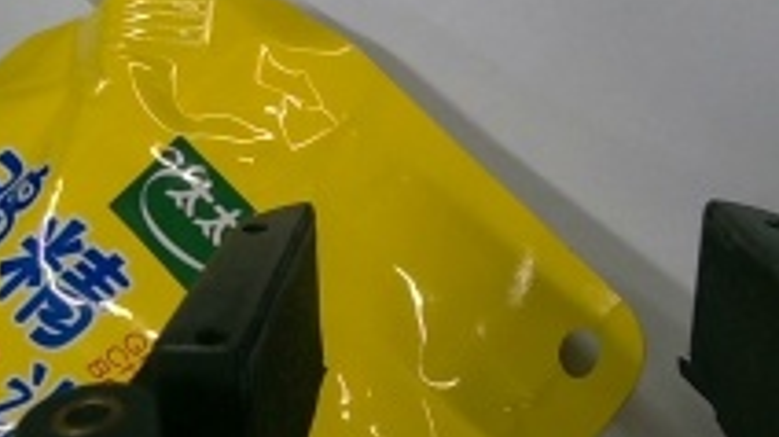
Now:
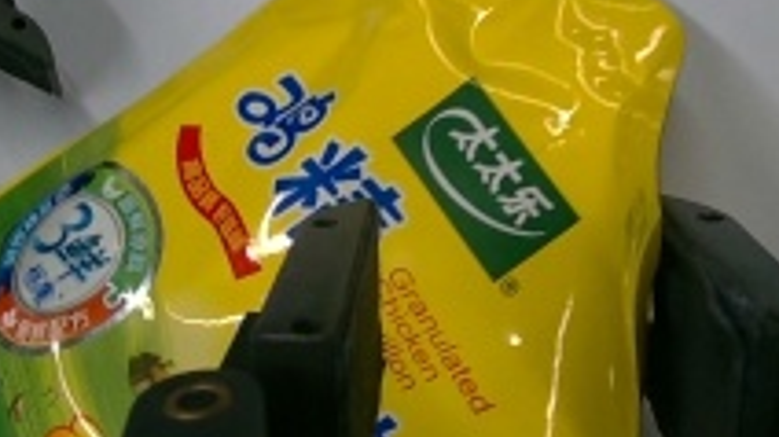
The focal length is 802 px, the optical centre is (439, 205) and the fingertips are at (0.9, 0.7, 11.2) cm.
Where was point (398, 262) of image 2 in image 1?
[131, 327]
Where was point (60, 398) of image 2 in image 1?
out of view
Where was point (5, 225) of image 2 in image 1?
out of view
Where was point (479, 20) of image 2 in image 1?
[182, 75]
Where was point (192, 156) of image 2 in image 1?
out of view
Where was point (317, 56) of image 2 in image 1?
[33, 128]
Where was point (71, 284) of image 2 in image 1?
out of view
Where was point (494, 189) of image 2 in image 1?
[216, 241]
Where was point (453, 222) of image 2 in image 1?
[180, 279]
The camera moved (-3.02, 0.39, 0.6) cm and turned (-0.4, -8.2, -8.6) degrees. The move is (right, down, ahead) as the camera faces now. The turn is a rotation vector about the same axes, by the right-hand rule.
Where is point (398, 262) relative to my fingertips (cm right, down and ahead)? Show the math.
In image 1: (131, 327)
Lens distortion: small
With the camera's turn undone = (131, 327) rotated by (0.4, 8.2, 8.6) degrees = (243, 279)
Disparity in x = 243 - 398 = -155 px
Pixels from centre = 243 - 439 = -196 px
Depth = (focal length × move right - pixels from centre × move ahead) / disparity = (802 × (-3.02) - (-196) × 0.6) / (-155) = (-2422.04 - (-117.6)) / (-155) = -2304.44 / (-155) = 14.9 cm
Right of the camera = (x - centre x) × depth / focal length = (398 - 439) × 14.9 / 802 = -0.8 cm
Down from the camera = (y - centre y) × depth / focal length = (262 - 205) × 14.9 / 802 = 1.1 cm
Offset = (right, down, depth) - fingertips = (-0.8, 1.1, 14.9) - (0.9, 0.7, 11.2) = (-1.7, 0.4, 3.7) cm
If I closed now, would that point be between the fingertips? no
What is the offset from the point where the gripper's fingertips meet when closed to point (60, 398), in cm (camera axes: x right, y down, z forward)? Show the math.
In image 1: out of view, so can't triangulate
Estimated depth ≈ 15.2 cm
Right of the camera = (x - centre x) × depth / focal length = (60 - 439) × 15.2 / 802 = -7.2 cm
Down from the camera = (y - centre y) × depth / focal length = (398 - 205) × 15.2 / 802 = 3.7 cm
Offset = (right, down, depth) - fingertips = (-7.2, 3.7, 15.2) - (0.9, 0.7, 11.2) = (-8.1, 3.0, 4.0) cm
If I closed now, would that point be between the fingertips? no
